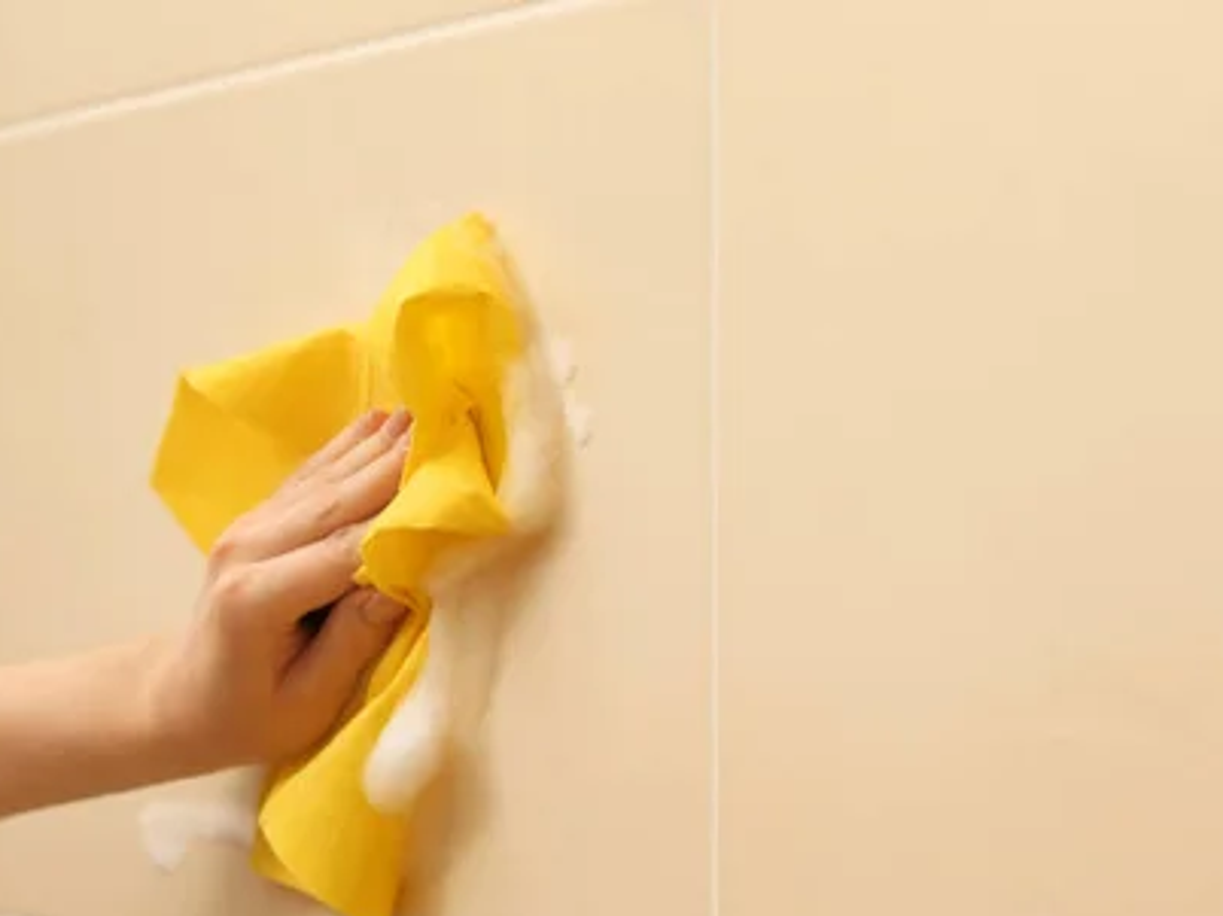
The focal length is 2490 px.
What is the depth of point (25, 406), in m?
1.149
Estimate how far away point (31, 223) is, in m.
1.146
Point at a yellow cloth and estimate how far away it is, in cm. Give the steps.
Location: (403, 546)
Endpoints: (311, 893), (433, 235)
Apparent span = √((433 - 311)² + (893 - 235)²) = 669 px
True span ≈ 26.0 cm
Depth = focal length × true span / apparent span = 2490 × 26.0 / 669 = 96.8 cm
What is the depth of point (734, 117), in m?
0.919
